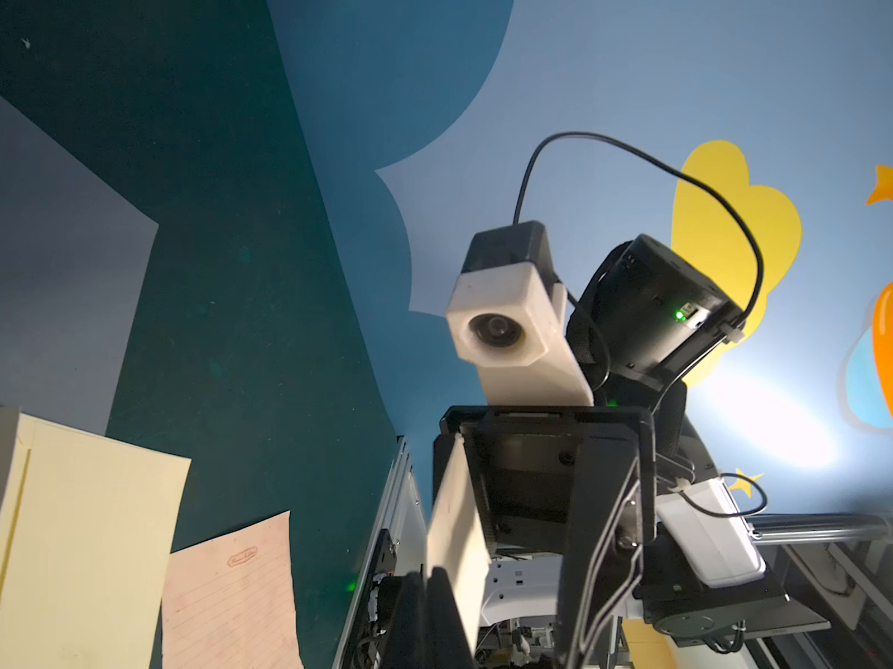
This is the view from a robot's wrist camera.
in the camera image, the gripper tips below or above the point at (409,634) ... above
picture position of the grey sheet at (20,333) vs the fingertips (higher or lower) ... higher
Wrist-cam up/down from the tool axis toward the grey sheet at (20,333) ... up
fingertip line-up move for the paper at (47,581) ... left by 18 cm; down by 8 cm
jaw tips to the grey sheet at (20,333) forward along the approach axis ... 10 cm
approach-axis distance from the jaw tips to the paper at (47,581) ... 5 cm
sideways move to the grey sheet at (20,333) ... left by 19 cm
